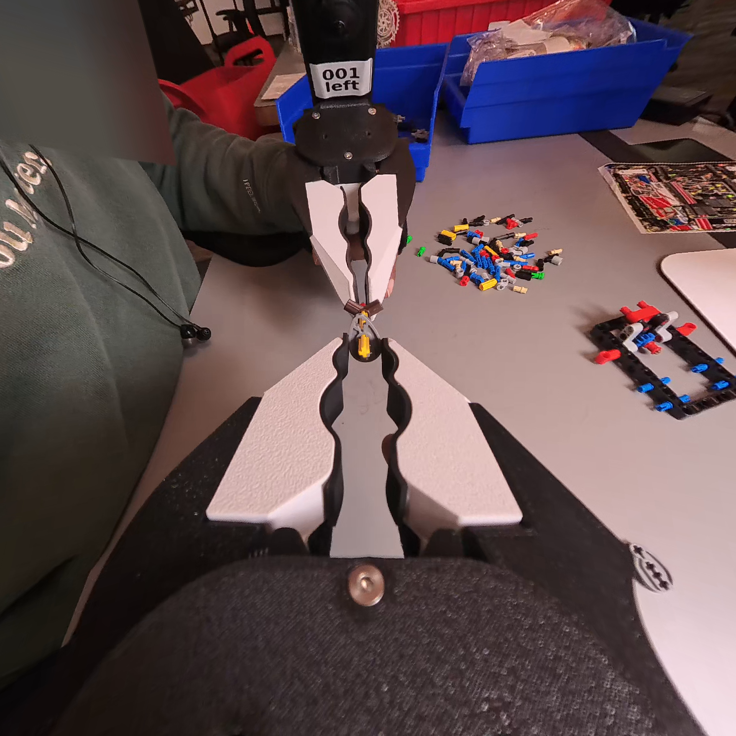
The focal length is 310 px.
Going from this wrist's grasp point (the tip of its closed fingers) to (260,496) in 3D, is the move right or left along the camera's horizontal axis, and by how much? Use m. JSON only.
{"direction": "left", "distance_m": 0.023}

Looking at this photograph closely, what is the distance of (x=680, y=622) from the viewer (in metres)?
0.155

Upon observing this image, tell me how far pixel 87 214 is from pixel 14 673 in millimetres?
274

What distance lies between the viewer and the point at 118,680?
0.132ft

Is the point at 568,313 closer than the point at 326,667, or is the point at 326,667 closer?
the point at 326,667

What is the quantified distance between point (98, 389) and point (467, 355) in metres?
0.266

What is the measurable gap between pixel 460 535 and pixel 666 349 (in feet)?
0.966

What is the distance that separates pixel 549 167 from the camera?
44.7 cm

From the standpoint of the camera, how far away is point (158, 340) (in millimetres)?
256

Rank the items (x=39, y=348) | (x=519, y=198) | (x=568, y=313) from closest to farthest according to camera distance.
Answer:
(x=39, y=348) < (x=568, y=313) < (x=519, y=198)

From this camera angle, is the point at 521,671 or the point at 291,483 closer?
the point at 521,671

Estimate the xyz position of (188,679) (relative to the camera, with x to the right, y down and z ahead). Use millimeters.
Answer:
(-23, 41, 40)

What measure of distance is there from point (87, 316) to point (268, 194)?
21.3 cm

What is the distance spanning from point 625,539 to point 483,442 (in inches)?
6.74

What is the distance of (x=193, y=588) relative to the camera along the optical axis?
49 mm

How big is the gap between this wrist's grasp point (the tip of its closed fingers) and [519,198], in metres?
0.381

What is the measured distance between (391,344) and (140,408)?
209 millimetres

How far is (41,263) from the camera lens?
175 millimetres

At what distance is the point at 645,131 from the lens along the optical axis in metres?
0.490

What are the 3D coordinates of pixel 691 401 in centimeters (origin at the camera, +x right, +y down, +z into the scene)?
(23.1, 2.4, 22.0)

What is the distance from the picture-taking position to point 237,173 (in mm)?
334

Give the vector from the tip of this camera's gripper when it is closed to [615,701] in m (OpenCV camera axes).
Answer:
(0.031, 0.056, -0.114)

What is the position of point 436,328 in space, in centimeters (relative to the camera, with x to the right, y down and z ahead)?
(6.3, -3.7, 28.5)

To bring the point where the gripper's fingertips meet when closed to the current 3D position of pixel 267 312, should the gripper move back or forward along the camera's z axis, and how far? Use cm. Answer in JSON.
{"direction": "forward", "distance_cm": 16.6}

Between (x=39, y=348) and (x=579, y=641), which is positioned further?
(x=39, y=348)

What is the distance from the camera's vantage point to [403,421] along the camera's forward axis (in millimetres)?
97

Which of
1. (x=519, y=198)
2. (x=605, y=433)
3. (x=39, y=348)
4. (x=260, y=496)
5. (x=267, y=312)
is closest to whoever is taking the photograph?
(x=260, y=496)
